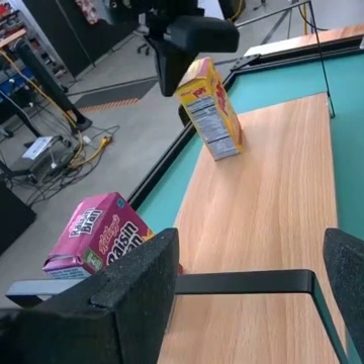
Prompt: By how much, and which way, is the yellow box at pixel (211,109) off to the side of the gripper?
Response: Left by 26 millimetres

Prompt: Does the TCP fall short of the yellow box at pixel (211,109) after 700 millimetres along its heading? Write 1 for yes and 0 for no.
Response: 0

